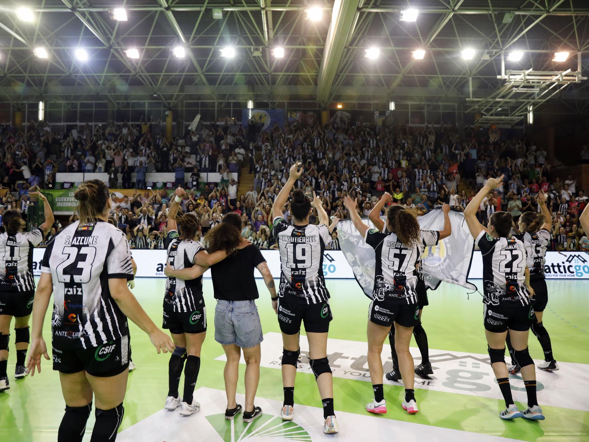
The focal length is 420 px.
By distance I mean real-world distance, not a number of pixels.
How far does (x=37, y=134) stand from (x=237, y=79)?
12387 mm

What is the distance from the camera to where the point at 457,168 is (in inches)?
828

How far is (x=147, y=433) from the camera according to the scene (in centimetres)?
381

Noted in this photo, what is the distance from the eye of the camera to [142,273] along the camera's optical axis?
13845mm

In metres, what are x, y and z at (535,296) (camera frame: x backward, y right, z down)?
(-5.43, 3.03, 0.95)

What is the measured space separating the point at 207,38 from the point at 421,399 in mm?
18772

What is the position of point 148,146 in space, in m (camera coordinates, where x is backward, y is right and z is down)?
(-22.73, -7.87, -4.01)

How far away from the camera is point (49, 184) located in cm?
2003

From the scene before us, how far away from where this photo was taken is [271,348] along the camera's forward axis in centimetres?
645

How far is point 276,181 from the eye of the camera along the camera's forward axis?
1828 centimetres

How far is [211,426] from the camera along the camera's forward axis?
13.0 ft

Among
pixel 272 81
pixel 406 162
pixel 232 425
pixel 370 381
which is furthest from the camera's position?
pixel 272 81

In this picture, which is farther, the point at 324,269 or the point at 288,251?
the point at 324,269

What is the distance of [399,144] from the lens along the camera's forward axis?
74.3ft

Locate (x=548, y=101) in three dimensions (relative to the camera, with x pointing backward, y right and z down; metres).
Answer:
(-25.84, 15.21, -7.15)

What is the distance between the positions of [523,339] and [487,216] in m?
13.4

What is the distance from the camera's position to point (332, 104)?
85.4 ft

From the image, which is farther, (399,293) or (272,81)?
(272,81)

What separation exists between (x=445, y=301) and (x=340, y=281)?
3.86m

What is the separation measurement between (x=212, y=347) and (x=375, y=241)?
11.1 ft

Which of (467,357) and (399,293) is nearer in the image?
(399,293)

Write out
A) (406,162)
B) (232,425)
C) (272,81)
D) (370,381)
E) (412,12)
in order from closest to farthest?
(232,425), (370,381), (412,12), (406,162), (272,81)

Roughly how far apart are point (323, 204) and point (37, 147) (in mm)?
16739
